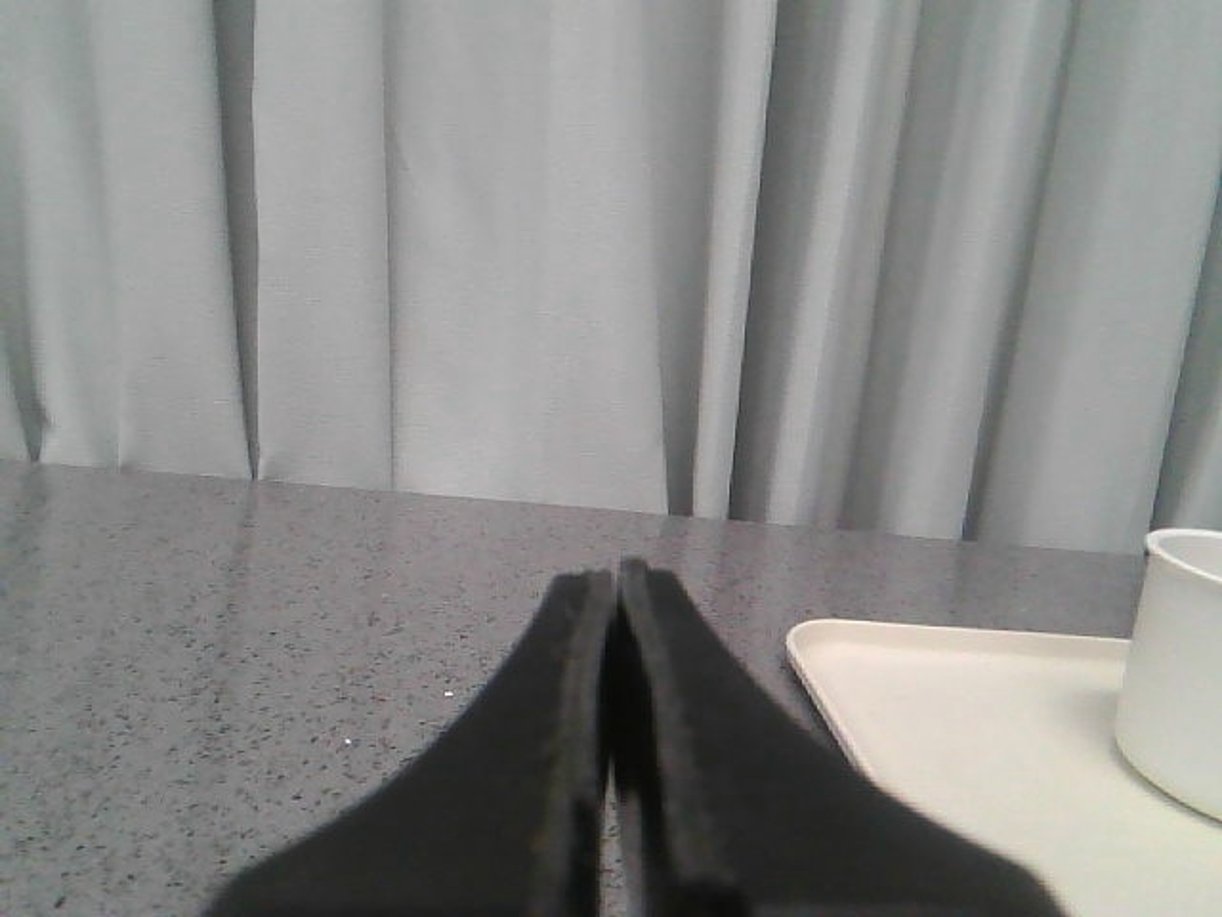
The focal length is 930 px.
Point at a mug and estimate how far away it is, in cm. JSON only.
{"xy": [1175, 660], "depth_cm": 33.7}
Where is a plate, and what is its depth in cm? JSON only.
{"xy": [955, 717], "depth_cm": 39.0}
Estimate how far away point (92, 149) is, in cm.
58.0
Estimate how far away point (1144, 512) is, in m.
0.683
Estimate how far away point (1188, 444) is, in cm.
68.4
